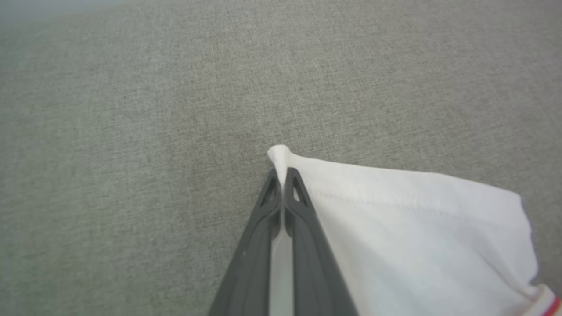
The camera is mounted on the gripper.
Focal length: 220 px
the point at <100, 142> depth - 4 inches
farther from lens, the point at <398, 33> or the point at <236, 215> - the point at <398, 33>
the point at <417, 151> / the point at <236, 215> distance - 3 inches
depth to the point at <145, 21> - 5 inches
the point at <417, 151> z distance from camera - 4 inches
